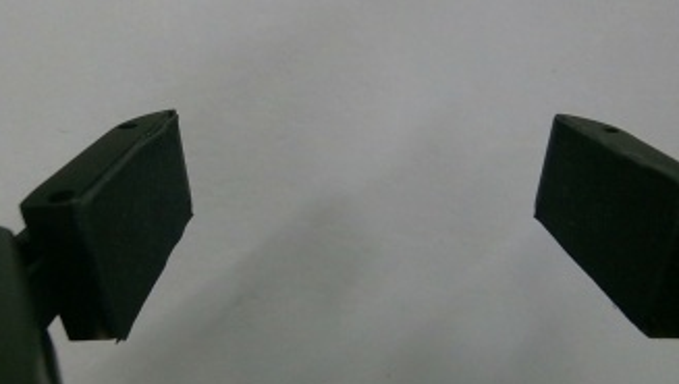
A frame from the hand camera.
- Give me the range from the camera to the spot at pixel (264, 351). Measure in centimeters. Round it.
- It's 13 cm away.
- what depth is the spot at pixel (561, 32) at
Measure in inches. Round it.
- Estimated at 7 in.
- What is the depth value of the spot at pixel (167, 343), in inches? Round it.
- Somewhere near 5 in.
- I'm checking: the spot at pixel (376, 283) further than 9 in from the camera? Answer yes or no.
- no
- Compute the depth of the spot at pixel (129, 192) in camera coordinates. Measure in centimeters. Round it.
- Somewhere near 8 cm.
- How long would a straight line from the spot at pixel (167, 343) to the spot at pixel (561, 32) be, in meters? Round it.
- Close to 0.18 m.
